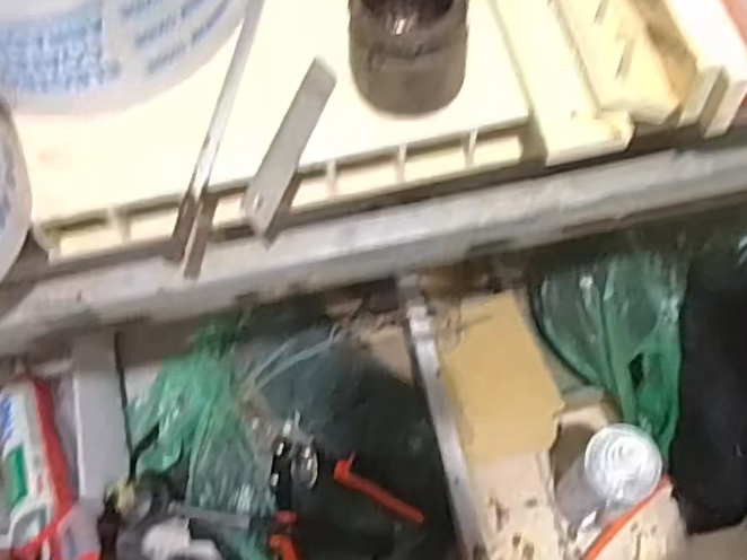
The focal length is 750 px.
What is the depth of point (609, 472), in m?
0.665
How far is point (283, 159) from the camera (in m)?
0.374
